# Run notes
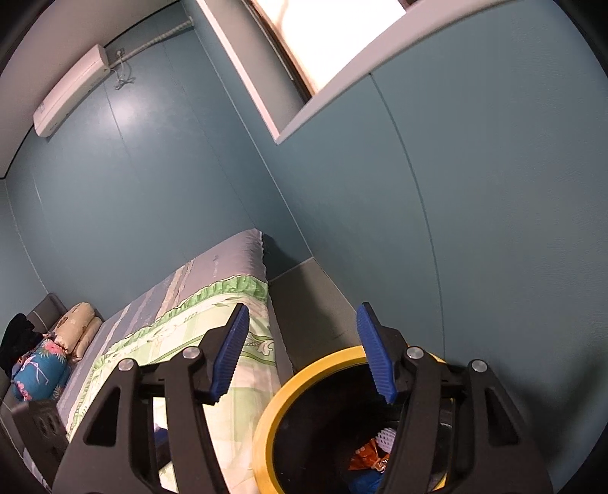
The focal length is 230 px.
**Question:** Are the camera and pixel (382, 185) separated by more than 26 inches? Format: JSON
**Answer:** {"estimate": false}

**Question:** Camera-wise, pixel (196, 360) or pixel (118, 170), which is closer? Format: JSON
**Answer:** {"estimate": "pixel (196, 360)"}

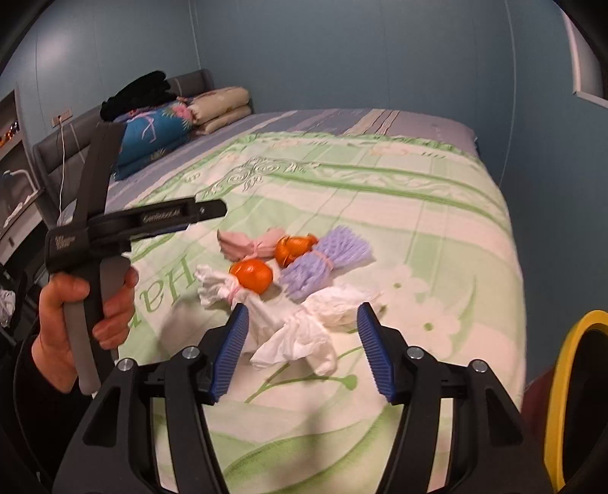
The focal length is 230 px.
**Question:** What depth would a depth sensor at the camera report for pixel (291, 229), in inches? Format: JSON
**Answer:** {"estimate_in": 15.0}

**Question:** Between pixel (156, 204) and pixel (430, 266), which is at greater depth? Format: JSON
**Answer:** {"estimate": "pixel (430, 266)"}

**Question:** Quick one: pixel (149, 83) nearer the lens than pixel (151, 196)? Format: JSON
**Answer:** {"estimate": false}

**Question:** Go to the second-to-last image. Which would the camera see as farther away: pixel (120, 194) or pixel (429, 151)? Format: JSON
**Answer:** {"estimate": "pixel (120, 194)"}

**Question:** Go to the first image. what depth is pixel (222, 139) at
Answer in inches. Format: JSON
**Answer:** {"estimate_in": 55.9}

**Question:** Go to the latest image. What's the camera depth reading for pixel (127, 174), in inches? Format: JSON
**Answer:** {"estimate_in": 44.0}

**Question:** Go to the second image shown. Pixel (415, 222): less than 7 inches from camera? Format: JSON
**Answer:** {"estimate": false}

